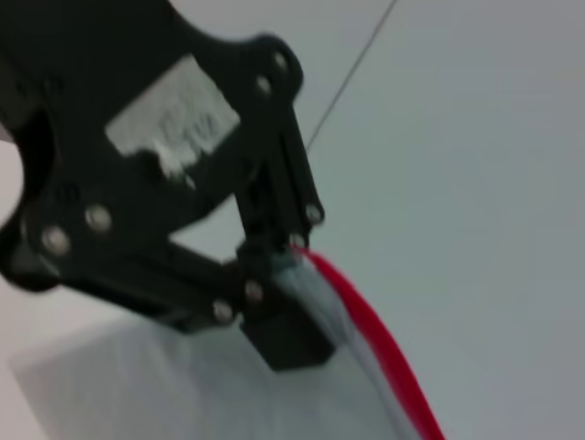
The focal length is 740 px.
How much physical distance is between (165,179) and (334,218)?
402 millimetres

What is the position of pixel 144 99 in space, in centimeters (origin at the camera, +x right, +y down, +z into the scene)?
(-2.9, -2.4, 14.7)

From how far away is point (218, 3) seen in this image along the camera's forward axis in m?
0.734

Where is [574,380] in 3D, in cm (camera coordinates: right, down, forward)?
(14.4, 8.2, 38.1)

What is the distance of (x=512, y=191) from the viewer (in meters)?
0.429

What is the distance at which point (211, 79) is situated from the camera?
157 mm

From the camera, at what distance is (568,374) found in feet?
1.260

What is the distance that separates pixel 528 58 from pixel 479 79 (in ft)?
0.113

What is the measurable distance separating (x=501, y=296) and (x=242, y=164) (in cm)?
30.1

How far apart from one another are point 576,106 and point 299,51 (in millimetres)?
266

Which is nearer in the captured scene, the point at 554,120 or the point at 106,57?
the point at 106,57

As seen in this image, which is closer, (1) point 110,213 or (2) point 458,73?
(1) point 110,213

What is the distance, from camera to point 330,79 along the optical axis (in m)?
0.575

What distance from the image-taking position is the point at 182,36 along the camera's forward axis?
155 millimetres

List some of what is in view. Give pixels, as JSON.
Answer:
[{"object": "red zipper", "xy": [379, 344]}]

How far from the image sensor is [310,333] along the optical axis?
0.512 ft

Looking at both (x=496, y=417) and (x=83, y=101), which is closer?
(x=83, y=101)

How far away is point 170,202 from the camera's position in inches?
5.67
